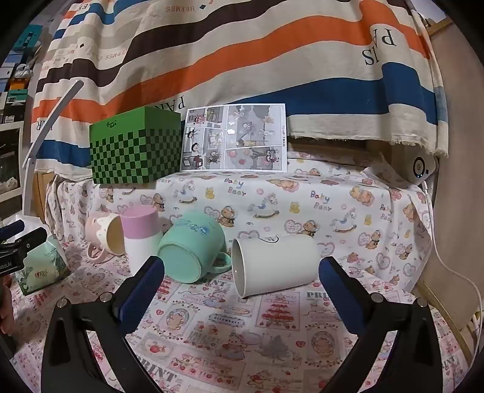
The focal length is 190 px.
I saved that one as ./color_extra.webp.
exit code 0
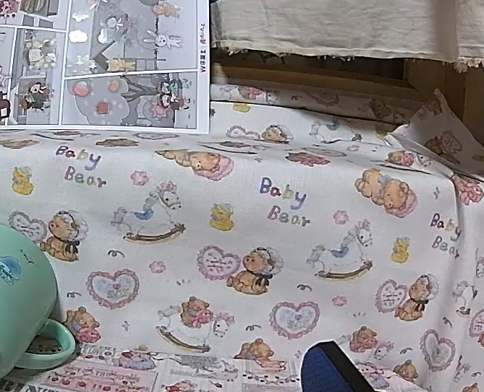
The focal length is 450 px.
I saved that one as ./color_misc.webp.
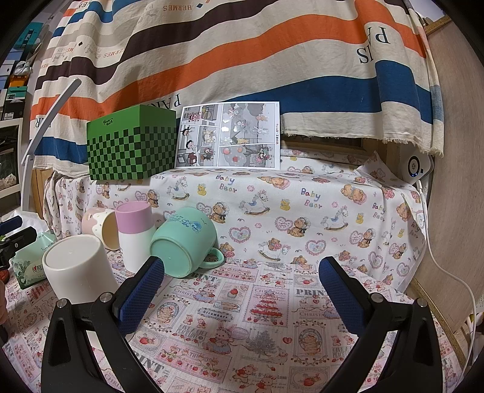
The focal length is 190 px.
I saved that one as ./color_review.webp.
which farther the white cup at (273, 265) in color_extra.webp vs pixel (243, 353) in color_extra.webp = white cup at (273, 265) in color_extra.webp
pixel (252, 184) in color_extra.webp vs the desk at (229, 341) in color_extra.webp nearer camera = desk at (229, 341) in color_extra.webp
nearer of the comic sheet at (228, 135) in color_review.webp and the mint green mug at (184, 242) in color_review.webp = mint green mug
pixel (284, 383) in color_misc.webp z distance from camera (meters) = 0.295
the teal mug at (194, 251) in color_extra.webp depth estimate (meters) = 0.232
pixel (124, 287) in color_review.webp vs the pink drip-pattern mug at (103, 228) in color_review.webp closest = pixel (124, 287) in color_review.webp
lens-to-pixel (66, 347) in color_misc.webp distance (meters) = 0.285
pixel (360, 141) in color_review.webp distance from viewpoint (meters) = 0.364
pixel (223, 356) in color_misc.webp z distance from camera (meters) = 0.317
